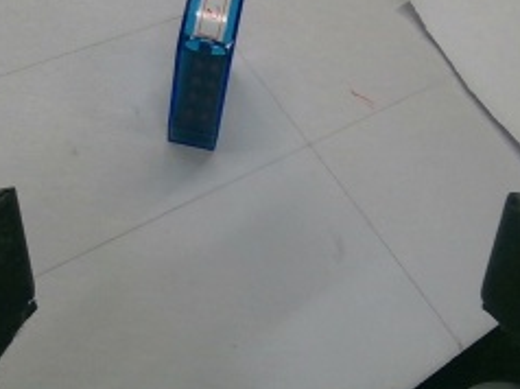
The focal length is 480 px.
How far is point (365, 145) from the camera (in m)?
0.217
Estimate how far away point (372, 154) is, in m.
0.215
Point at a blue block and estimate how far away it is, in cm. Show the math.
Location: (204, 73)
Edges: (176, 60), (227, 70)
Size in pixels = sqrt((227 - 176)^2 + (70 - 60)^2) = 52 px
Physical size: about 1.8 cm
Distance = focal length * physical size / size in pixels = 480 * 1.8 / 52 = 16.6 cm
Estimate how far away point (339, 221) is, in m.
0.199
